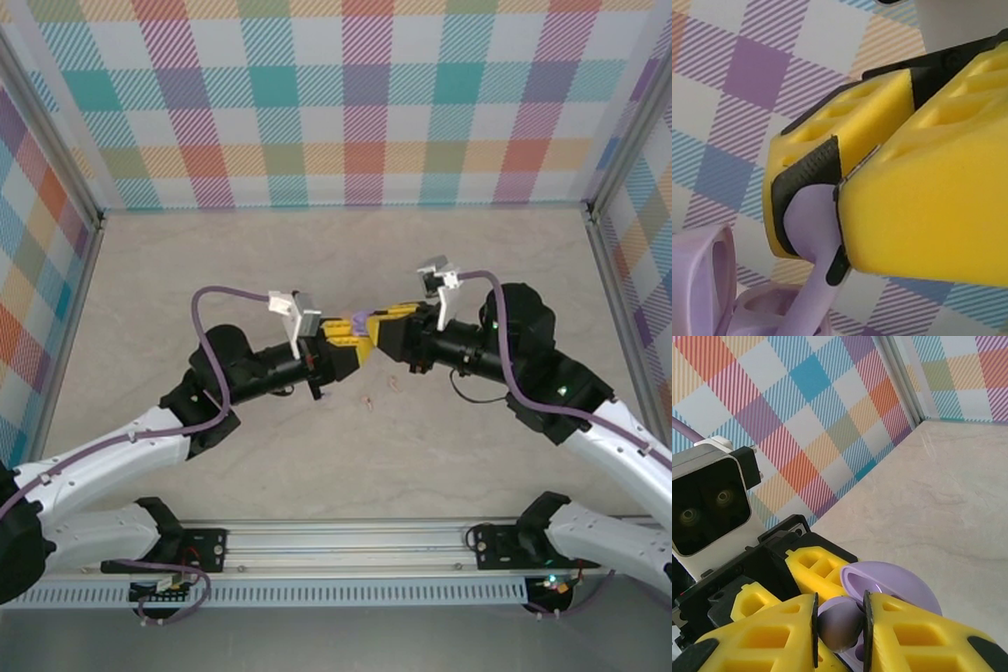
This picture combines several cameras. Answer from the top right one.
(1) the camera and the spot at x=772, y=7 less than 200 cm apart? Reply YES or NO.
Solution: YES
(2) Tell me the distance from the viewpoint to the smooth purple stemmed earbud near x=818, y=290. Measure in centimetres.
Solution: ~7.5 cm
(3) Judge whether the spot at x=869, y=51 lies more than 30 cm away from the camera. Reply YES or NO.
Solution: YES
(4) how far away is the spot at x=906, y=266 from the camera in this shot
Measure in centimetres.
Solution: ~7.6 cm
